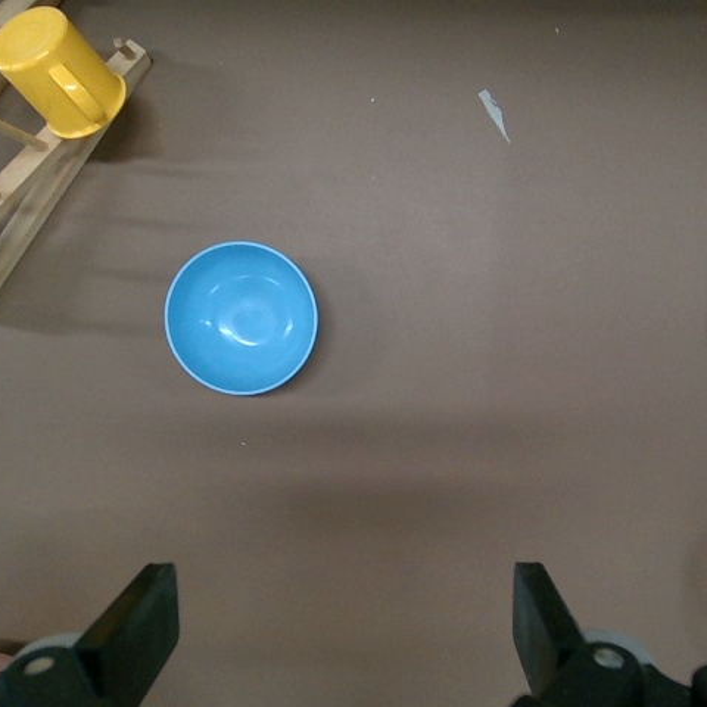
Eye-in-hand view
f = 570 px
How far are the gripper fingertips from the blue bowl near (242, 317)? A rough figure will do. 41 cm.
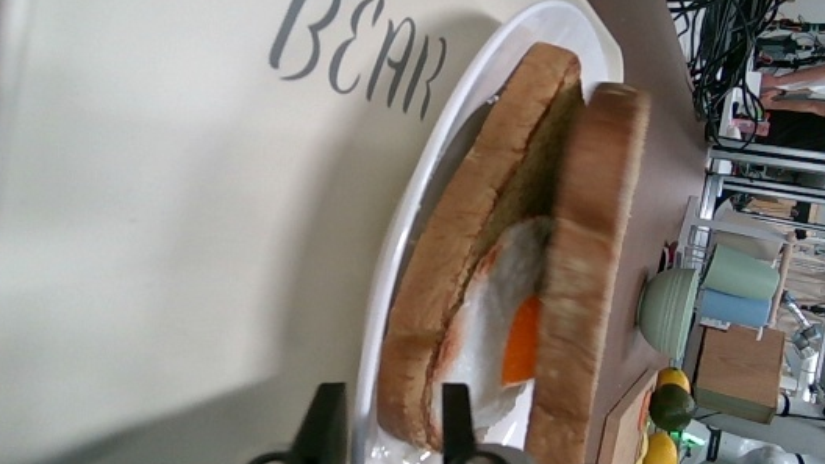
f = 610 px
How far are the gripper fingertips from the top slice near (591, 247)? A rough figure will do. 7 cm.
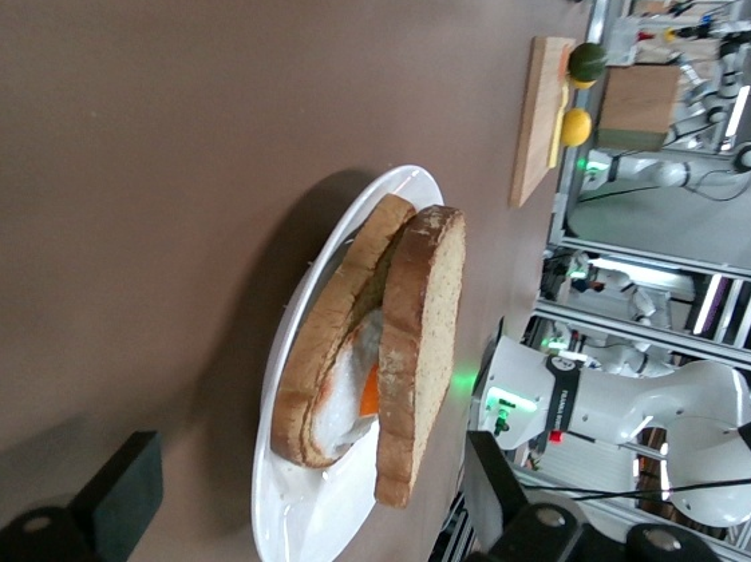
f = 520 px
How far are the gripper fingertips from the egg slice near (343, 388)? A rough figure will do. 8 cm.
